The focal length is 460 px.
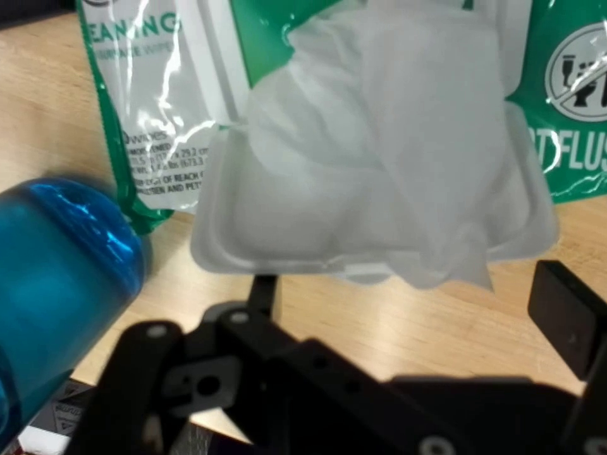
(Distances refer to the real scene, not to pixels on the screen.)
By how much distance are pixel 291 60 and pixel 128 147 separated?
74mm

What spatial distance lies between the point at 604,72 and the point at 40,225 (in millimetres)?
237

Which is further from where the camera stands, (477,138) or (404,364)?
(404,364)

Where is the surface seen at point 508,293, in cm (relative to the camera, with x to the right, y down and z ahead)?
(10.9, 3.5, 24.0)

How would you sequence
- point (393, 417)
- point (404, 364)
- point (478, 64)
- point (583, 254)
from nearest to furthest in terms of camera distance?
point (393, 417) → point (478, 64) → point (583, 254) → point (404, 364)

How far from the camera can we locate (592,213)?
0.211 m

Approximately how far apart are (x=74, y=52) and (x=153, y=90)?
90 millimetres

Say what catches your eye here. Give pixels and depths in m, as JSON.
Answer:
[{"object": "crumpled white wipe", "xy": [437, 113], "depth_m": 0.135}]

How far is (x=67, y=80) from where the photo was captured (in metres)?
0.237

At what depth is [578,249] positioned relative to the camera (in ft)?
0.726

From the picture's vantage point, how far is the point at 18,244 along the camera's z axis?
21.0 centimetres

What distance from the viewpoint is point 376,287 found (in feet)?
0.835

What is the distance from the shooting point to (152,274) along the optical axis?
11.19 inches

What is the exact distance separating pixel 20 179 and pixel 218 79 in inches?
6.89

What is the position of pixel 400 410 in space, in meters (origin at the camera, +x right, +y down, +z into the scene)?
(0.016, 0.030, 0.076)

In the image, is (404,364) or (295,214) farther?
(404,364)

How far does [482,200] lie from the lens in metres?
0.141

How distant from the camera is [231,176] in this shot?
15.5 centimetres
